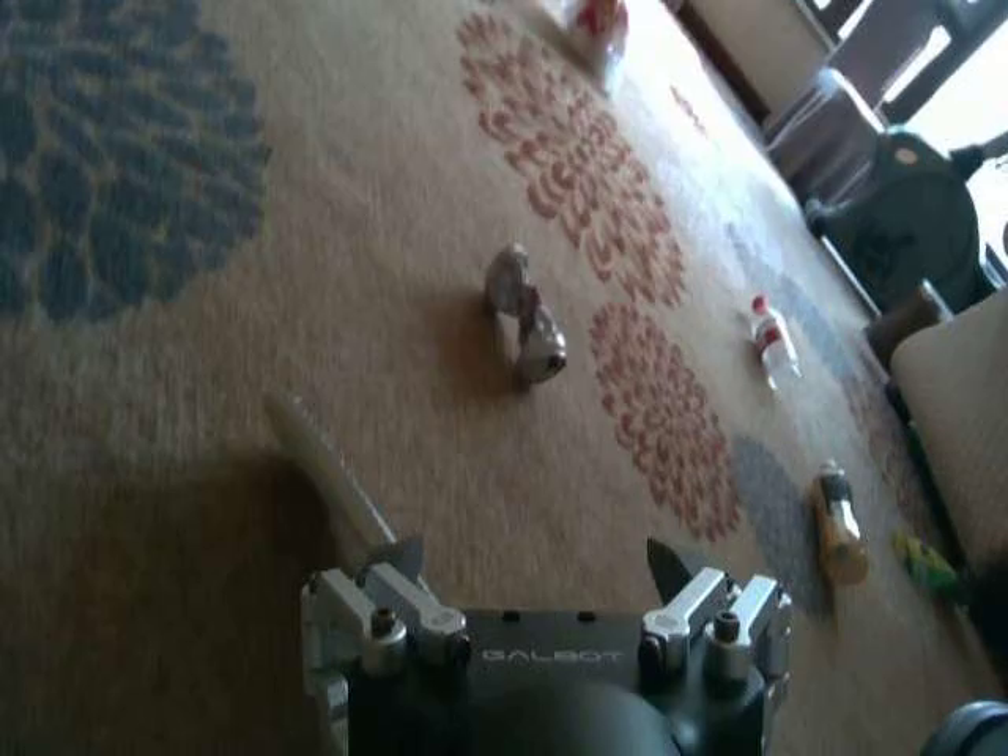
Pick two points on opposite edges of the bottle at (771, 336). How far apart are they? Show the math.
True size ≈ 19.1 cm
Opposite edges: (757, 297), (787, 380)
Size in the image = √((787 - 757)² + (380 - 297)²) = 88 px
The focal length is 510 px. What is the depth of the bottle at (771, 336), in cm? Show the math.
Depth = focal length · true size / size in the image = 510 · 19.1 / 88 = 110.7 cm
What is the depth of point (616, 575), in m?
0.506
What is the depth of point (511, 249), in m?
0.550
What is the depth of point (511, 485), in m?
0.473
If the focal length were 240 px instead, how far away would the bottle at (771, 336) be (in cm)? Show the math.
Depth = focal length · true size / size in the image = 240 · 19.1 / 88 = 52.1 cm
